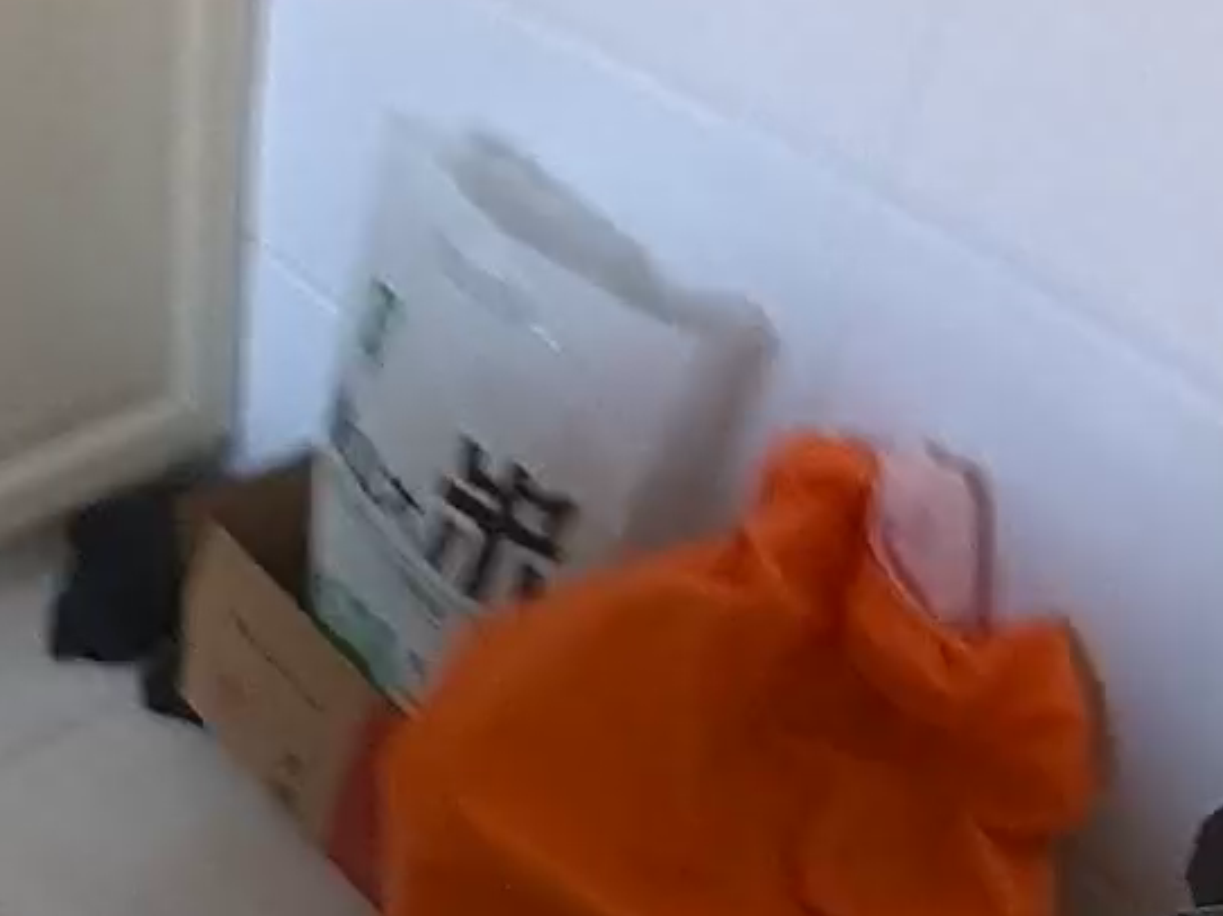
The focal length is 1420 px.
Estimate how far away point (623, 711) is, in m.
0.656
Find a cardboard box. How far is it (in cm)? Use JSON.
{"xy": [271, 687], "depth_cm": 99.5}
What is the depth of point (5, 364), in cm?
103.6
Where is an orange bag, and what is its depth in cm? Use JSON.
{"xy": [723, 829], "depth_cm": 67.4}
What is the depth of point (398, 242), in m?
0.828
